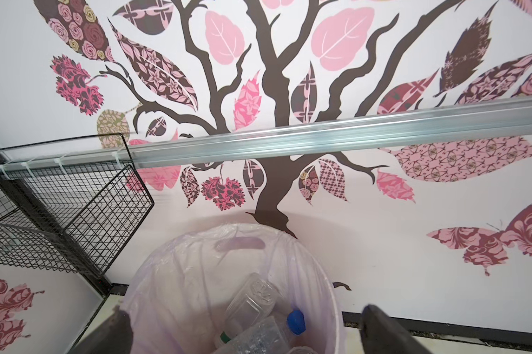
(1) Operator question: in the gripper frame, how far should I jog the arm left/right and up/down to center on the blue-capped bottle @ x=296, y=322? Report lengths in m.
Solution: right 0.089 meters; down 0.281 meters
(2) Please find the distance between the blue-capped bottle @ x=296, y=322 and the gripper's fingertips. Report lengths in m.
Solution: 0.352 meters
